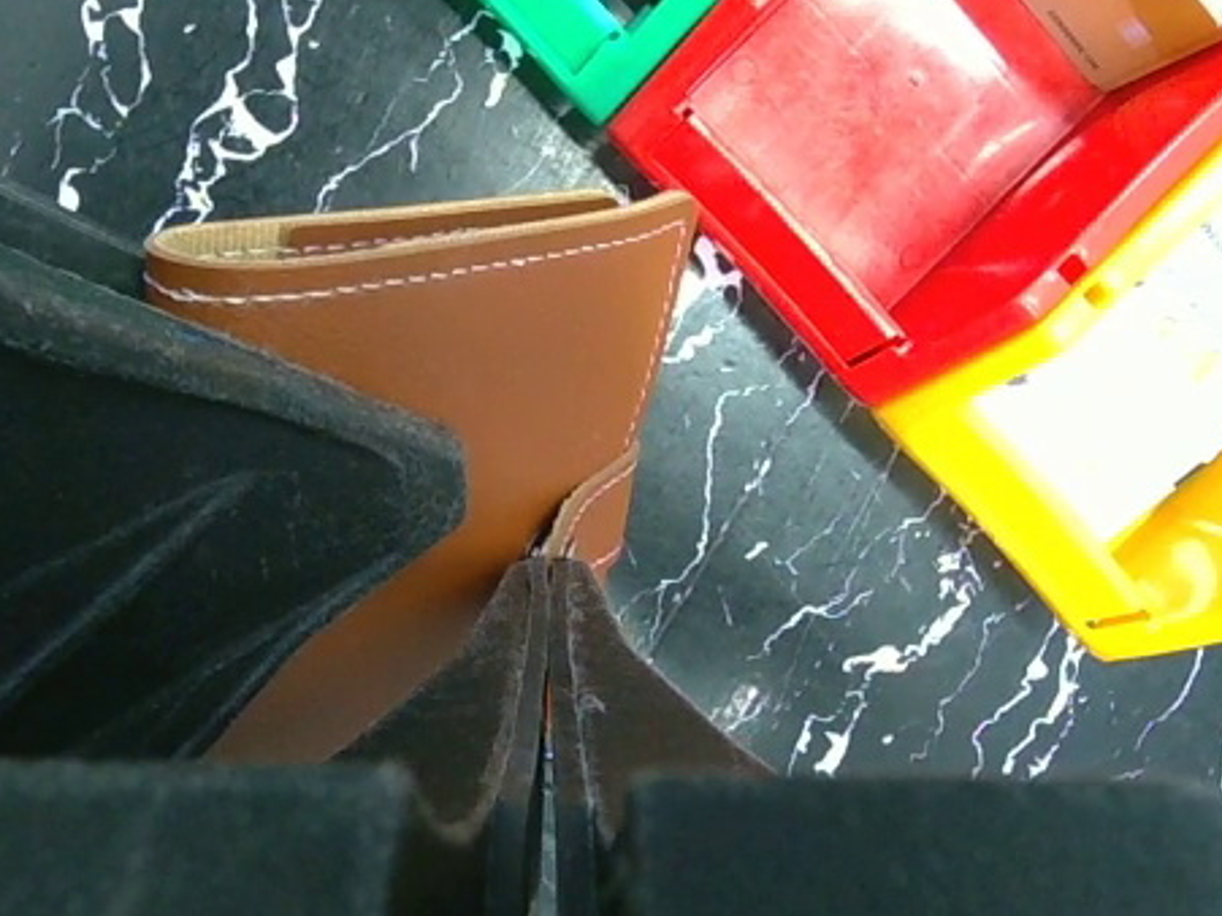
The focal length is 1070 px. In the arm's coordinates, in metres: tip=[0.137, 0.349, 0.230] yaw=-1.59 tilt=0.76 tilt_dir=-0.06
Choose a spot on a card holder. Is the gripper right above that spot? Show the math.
Card holder: pixel (510, 318)
Going straight down, the gripper lands at: (530, 438)
Gap right in the image ~ -0.006 m
Gap up in the image ~ 0.038 m
Image right, in the arm's axes = (cos(yaw), sin(yaw)) = (cos(-1.59), sin(-1.59)) = (-0.019, -1.000)
Image up, in the arm's axes = (-sin(yaw), cos(yaw)) = (1.000, -0.019)
Move = gap right * image right + gap up * image up = -0.006 * (-0.019, -1.000) + 0.038 * (1.000, -0.019) = (0.038, 0.005) m
Target = tip + move = (0.137, 0.349) + (0.038, 0.005) = (0.175, 0.354) m
Length of the move = sqrt(0.038**2 + 0.005**2) = 0.038 m
Lined up (within 0.02 m)? 0.038 >= 0.02, so no
